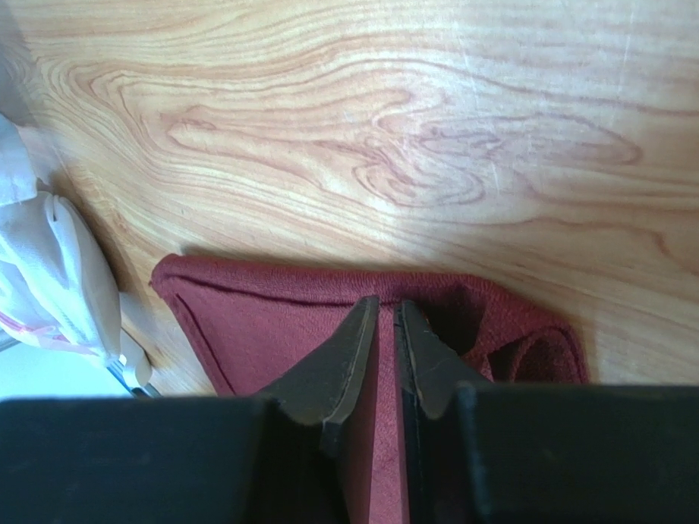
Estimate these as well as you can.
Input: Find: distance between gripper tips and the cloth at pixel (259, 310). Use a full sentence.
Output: Right now, the cloth at pixel (259, 310) is 4.4 in from the gripper tips.
